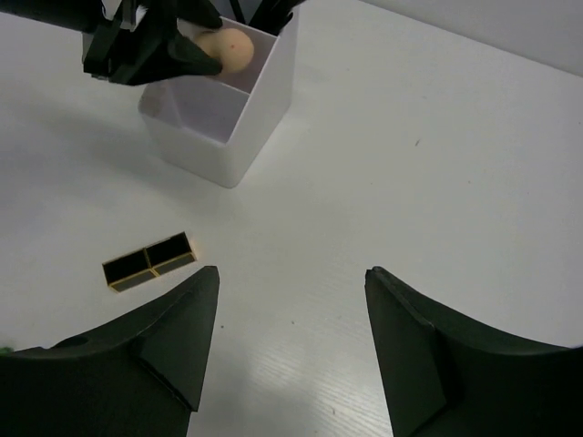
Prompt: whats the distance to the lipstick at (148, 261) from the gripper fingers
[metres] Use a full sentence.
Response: The distance from the fingertips to the lipstick at (148, 261) is 0.199 meters.

